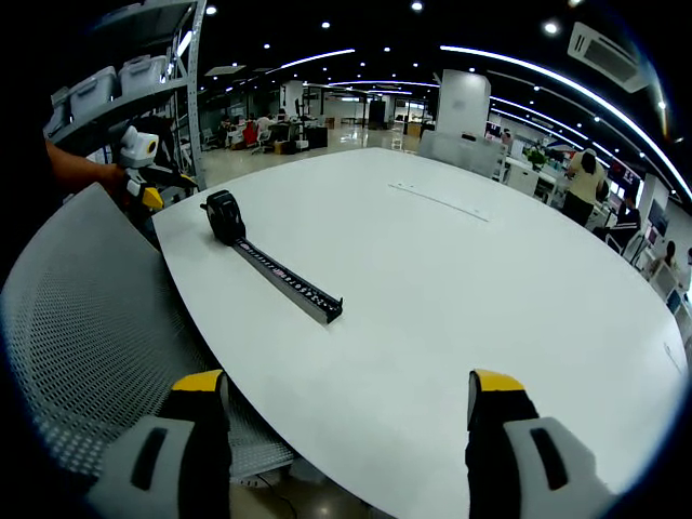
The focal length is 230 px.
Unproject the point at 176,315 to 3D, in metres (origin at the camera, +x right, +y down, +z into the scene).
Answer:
(-0.243, 0.067, 0.247)

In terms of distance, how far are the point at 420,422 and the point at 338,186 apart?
0.566 metres

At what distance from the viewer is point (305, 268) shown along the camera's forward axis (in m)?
0.318

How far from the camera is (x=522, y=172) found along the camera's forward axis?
2.087 meters

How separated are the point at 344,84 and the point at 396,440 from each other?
7257mm

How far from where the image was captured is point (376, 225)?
425mm

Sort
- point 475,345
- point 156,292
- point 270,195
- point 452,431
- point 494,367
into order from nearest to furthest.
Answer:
point 452,431 < point 494,367 < point 475,345 < point 156,292 < point 270,195

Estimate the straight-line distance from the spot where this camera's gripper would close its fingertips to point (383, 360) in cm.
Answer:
9.6

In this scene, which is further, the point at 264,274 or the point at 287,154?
the point at 287,154

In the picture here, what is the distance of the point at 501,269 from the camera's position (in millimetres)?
336

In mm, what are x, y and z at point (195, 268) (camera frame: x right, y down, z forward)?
(-249, 2, 306)

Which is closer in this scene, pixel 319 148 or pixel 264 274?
pixel 264 274

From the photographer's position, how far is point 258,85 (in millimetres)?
4711

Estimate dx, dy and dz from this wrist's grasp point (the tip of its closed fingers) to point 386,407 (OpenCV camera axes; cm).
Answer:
(2.8, 6.2, 4.8)

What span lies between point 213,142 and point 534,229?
7.048m

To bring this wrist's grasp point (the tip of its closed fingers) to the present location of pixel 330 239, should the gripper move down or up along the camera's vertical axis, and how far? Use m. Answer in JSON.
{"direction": "up", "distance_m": 0.108}

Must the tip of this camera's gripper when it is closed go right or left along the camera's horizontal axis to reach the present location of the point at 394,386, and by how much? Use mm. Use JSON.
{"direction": "right", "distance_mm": 37}

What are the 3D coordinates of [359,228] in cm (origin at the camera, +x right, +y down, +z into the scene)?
(1.7, -7.0, 41.1)

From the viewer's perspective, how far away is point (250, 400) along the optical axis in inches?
6.59

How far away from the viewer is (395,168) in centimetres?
80.3

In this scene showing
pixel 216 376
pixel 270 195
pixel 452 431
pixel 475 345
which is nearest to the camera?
pixel 216 376

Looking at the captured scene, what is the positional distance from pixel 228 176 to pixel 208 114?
3.913 meters

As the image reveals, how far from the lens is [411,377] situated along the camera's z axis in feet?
0.644

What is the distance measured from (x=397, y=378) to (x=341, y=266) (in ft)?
0.581

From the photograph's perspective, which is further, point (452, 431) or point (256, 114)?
point (256, 114)

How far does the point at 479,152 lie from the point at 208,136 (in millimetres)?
6746

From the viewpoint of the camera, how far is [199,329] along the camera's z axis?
0.727 feet
